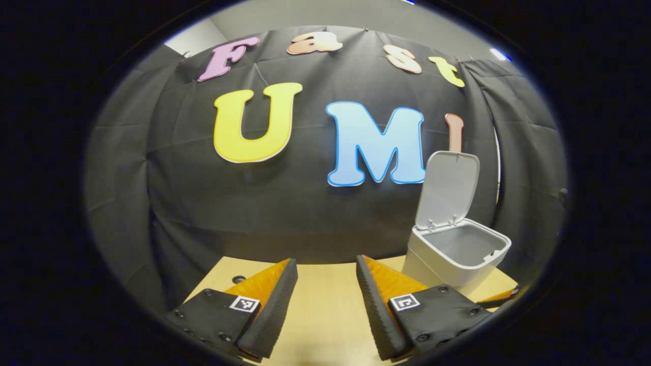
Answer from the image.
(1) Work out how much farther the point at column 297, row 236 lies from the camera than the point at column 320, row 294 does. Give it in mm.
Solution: 129 mm
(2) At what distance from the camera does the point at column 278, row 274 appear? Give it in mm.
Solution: 112 mm
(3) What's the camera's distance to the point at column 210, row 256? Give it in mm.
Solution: 560 mm
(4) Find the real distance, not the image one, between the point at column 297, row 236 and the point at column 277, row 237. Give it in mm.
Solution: 76 mm
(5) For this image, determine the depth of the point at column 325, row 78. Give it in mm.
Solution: 458 mm
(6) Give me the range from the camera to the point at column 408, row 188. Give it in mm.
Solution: 524 mm
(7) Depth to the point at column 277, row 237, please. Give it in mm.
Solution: 553 mm
